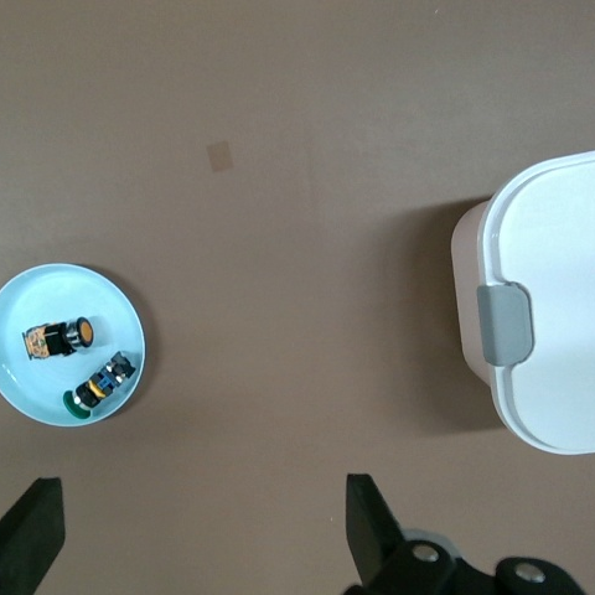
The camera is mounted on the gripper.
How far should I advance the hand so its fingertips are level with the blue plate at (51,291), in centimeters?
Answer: Approx. 38.4 cm.
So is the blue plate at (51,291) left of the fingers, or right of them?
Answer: Left.
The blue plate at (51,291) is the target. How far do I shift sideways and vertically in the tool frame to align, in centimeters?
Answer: Left: 20.2 cm, up: 4.1 cm.
